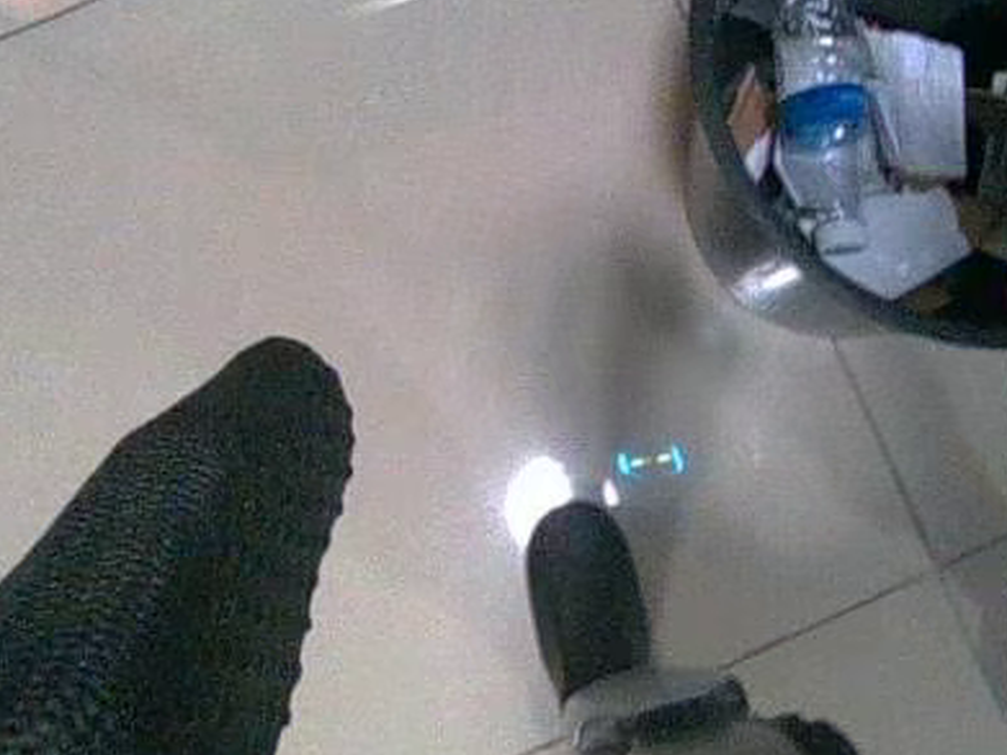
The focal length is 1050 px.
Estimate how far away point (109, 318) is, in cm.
65.5
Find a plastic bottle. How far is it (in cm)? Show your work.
Location: (828, 140)
Endpoints: (782, 115), (871, 104)
Span in the image = √((871 - 782)² + (115 - 104)²) = 90 px
True span ≈ 4.9 cm
Depth = focal length · true span / span in the image = 1050 · 4.9 / 90 = 57.2 cm
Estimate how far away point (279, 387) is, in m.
0.088
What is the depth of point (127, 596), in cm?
6.3
